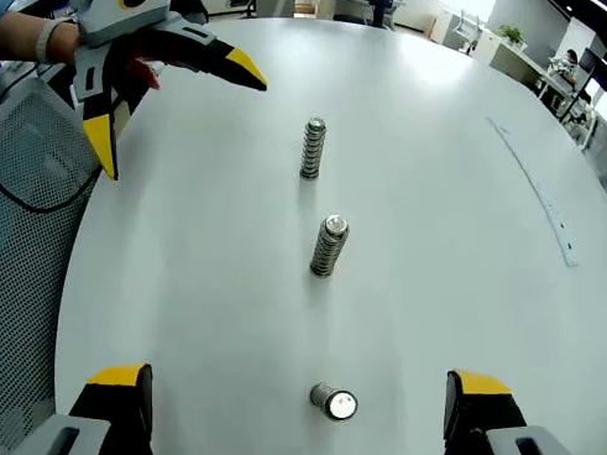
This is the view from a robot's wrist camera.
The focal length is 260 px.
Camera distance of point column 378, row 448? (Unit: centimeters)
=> 12.2 centimeters
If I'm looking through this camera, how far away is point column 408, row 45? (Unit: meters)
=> 0.528 meters
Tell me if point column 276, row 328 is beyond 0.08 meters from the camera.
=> Yes
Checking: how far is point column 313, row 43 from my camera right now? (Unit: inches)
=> 17.1 inches
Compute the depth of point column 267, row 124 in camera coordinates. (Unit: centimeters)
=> 27.0 centimeters
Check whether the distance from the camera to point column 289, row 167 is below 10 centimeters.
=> No
